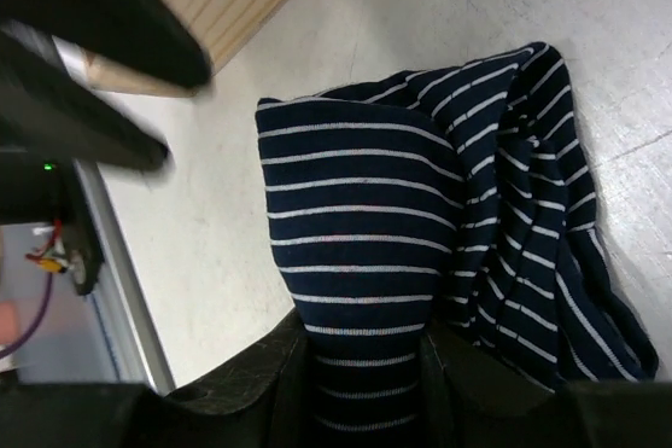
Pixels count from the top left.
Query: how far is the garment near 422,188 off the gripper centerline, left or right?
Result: It comes to 1.5 cm to the right.
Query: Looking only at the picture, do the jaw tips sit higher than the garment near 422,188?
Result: No.
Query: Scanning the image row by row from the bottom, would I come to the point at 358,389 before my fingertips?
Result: Yes.
